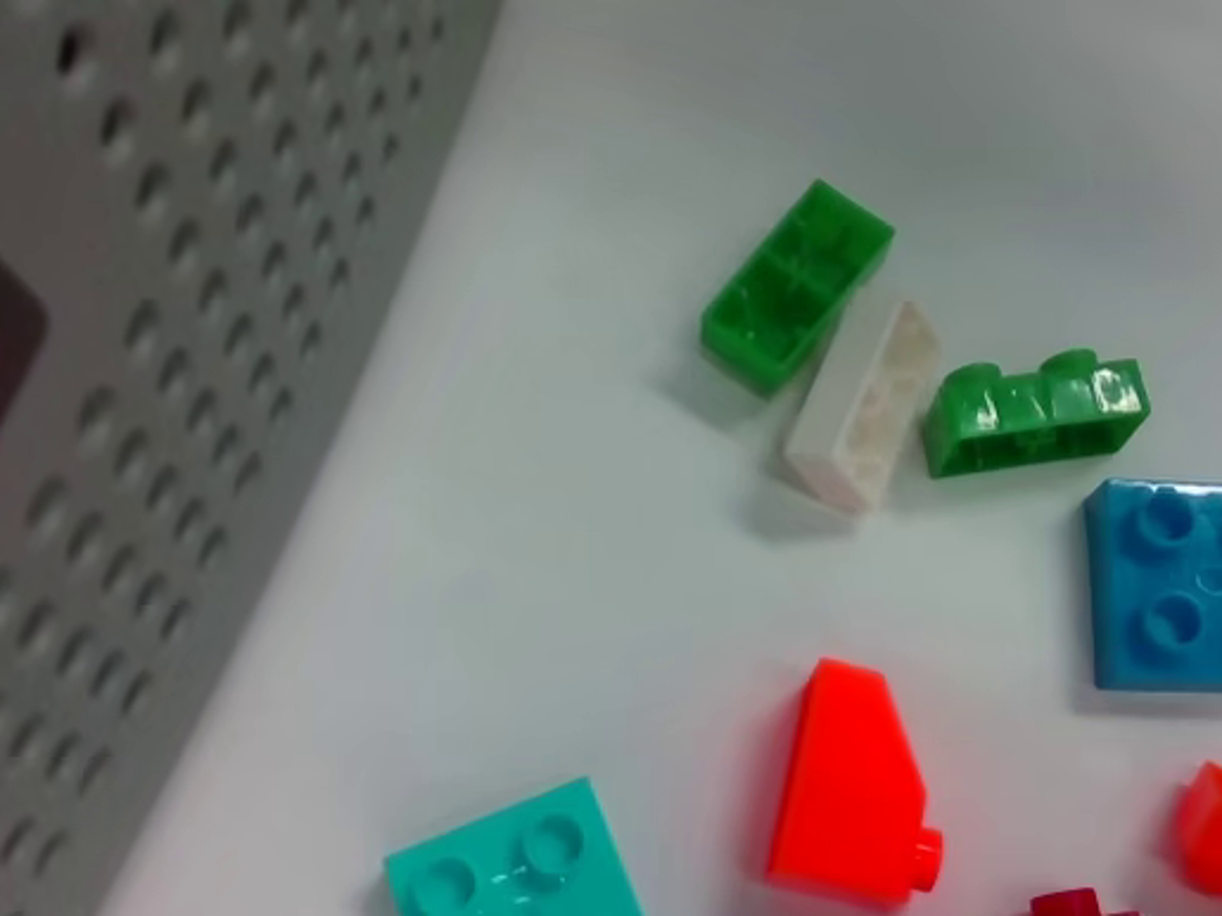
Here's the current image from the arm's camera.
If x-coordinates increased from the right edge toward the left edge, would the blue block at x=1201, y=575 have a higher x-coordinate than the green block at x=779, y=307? no
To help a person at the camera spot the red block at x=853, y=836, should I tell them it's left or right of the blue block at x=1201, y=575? left
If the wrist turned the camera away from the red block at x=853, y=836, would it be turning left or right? left
